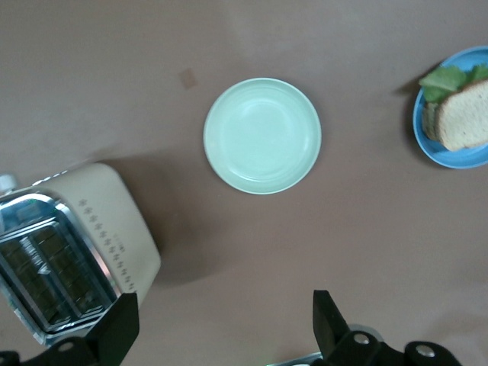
Along the tool axis, the mint-green plate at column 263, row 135 sits beyond the tool tip by 0.369 m.
The toaster lies roughly 0.311 m from the fingertips.
The end effector points straight at the mint-green plate after shifting 0.040 m to the right and 0.120 m up.
